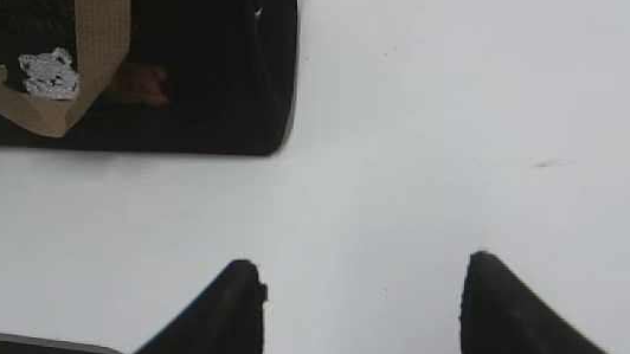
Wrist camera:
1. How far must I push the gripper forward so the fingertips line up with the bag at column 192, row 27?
0.216 meters
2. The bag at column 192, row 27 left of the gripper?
yes
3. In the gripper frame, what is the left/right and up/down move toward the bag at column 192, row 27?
left: 0.087 meters, up: 0.021 meters
